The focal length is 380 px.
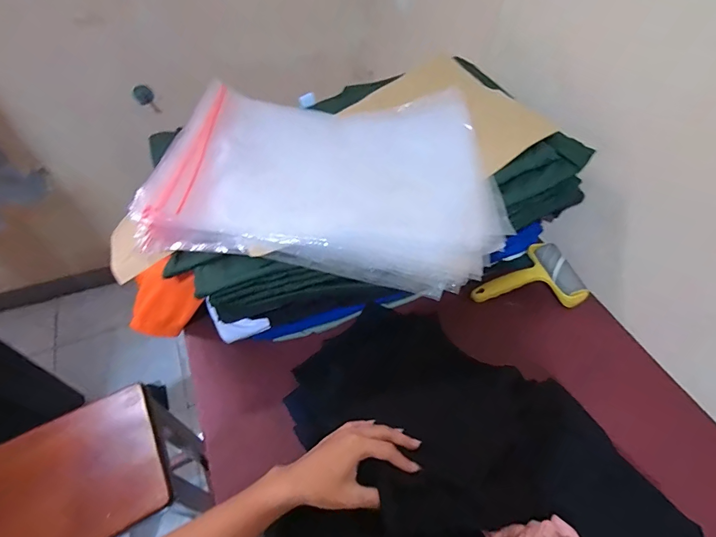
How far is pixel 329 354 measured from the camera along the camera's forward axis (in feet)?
1.80

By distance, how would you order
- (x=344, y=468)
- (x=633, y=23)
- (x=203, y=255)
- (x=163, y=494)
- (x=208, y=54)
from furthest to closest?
(x=208, y=54), (x=163, y=494), (x=633, y=23), (x=203, y=255), (x=344, y=468)

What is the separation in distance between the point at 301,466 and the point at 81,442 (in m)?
0.53

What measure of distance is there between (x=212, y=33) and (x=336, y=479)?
1.38 metres

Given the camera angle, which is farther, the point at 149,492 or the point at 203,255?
the point at 149,492

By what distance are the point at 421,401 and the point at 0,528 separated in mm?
685

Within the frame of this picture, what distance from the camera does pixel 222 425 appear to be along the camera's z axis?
50.5cm

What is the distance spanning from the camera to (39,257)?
1.35 metres

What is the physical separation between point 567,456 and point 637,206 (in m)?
0.38

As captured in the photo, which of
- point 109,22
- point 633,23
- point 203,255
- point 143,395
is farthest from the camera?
point 109,22

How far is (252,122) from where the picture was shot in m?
0.56

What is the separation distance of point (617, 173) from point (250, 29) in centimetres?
120.2

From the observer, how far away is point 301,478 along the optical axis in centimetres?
35.7

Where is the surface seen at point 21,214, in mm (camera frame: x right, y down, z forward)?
(-1060, -171, 1204)

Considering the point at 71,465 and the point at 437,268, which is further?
the point at 71,465

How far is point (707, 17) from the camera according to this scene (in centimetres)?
45.9

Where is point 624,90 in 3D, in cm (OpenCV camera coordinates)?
(37.8, -25.3, 54.2)

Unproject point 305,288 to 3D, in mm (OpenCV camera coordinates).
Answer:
(-62, 24, 451)

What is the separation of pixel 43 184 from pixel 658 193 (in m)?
1.53

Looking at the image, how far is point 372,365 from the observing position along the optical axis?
533 mm

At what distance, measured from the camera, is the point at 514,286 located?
615 millimetres

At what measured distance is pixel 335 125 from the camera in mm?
603
